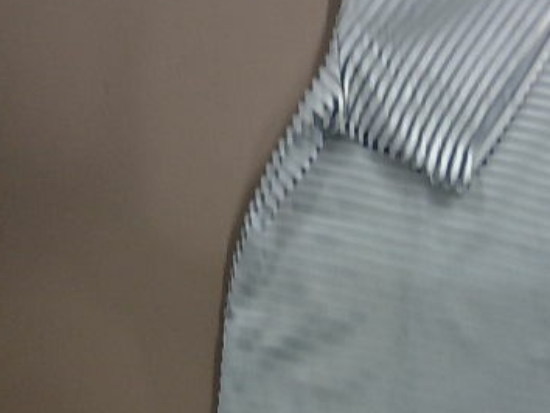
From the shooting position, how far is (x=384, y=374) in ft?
1.10

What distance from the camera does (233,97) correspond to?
34.7 centimetres

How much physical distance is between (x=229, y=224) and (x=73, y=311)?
0.265 ft

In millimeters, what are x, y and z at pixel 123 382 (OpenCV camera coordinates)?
(-69, 80, 331)

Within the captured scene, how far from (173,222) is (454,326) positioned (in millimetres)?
141

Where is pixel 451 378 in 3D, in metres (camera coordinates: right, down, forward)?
(0.083, 0.081, 0.336)

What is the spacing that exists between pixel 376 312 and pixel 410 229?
0.142ft

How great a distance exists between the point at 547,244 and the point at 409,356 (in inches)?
3.41

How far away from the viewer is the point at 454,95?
348 mm

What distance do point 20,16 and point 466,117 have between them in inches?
8.55

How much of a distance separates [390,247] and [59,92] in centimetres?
17.2

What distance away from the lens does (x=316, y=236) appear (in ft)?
1.12

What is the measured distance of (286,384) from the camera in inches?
13.15

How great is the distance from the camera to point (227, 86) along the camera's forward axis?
0.35 meters

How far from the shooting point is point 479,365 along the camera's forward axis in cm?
33.7

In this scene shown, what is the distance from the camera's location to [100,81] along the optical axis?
345mm

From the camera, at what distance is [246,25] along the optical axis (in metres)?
0.35

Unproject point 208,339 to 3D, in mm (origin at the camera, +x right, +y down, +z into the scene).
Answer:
(-30, 61, 336)
